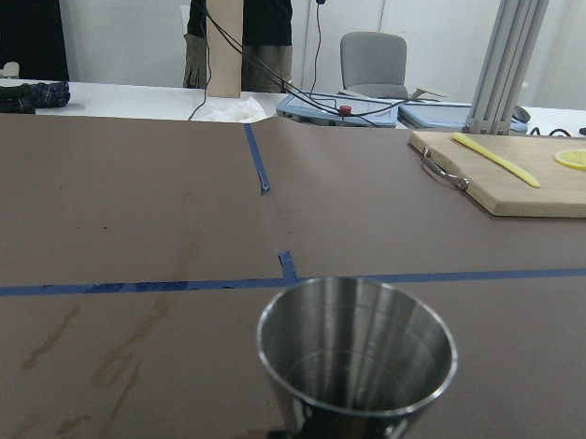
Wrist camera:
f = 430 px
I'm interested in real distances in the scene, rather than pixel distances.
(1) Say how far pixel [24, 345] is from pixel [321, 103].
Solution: About 1000 millimetres
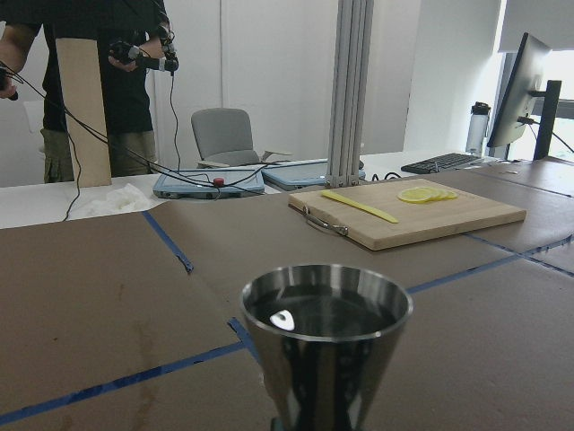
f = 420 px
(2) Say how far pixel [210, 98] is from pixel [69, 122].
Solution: About 1603 millimetres
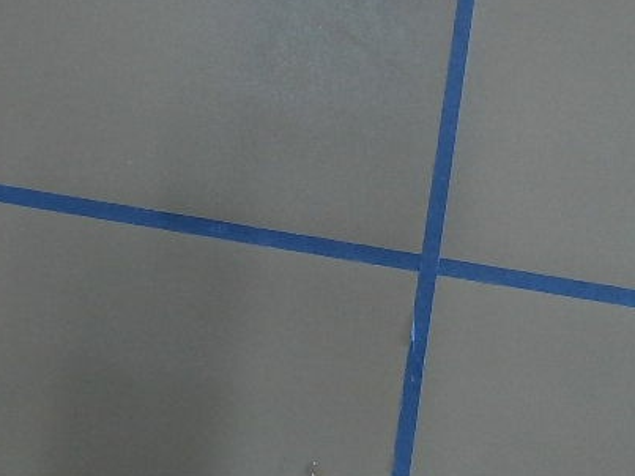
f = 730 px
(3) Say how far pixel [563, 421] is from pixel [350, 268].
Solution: About 143 millimetres
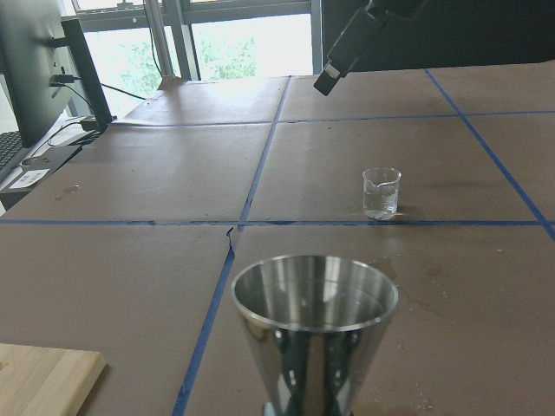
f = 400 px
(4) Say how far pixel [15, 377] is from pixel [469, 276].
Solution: About 463 millimetres
